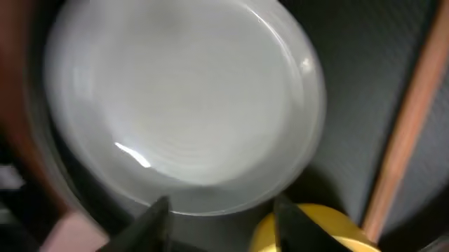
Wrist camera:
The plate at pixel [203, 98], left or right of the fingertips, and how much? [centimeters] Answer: 1.5 left
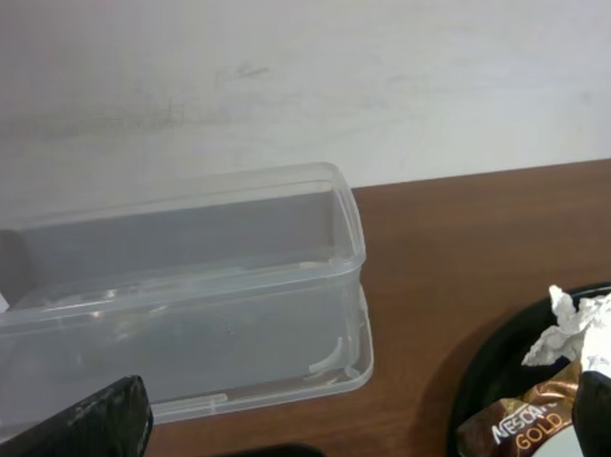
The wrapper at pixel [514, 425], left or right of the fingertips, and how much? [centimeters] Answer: 8.5 right
